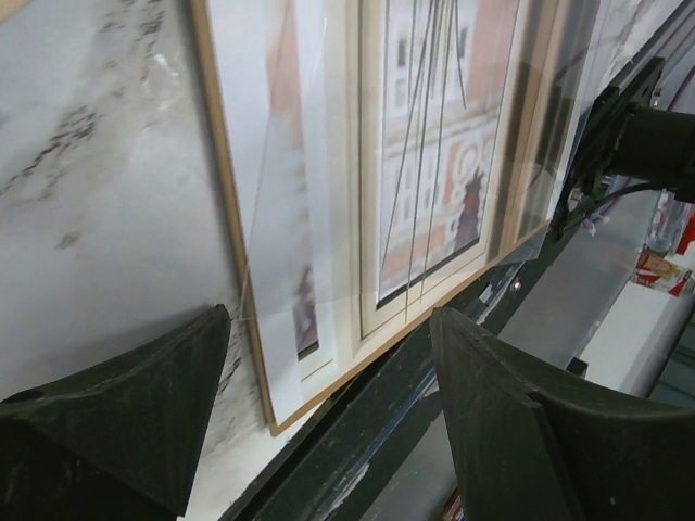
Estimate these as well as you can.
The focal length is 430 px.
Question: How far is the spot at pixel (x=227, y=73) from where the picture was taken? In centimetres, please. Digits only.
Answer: 11.5

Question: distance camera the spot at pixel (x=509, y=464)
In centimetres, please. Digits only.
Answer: 8.0

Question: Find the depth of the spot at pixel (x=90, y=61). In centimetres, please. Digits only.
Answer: 9.5

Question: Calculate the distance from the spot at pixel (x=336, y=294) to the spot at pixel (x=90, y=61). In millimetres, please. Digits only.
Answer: 121

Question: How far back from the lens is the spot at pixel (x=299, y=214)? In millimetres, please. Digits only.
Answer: 153

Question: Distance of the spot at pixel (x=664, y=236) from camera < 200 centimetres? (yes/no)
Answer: yes

